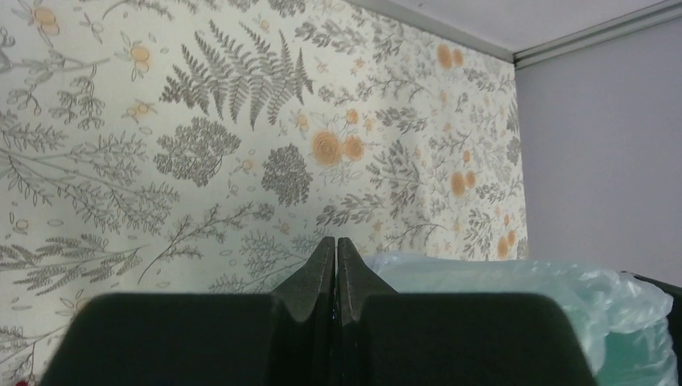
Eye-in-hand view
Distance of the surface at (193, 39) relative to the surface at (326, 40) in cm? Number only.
15.1
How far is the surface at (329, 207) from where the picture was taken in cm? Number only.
38.4
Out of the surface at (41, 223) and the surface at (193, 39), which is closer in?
surface at (41, 223)
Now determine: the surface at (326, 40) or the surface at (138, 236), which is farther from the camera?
surface at (326, 40)
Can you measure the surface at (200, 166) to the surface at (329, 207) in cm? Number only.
14.4
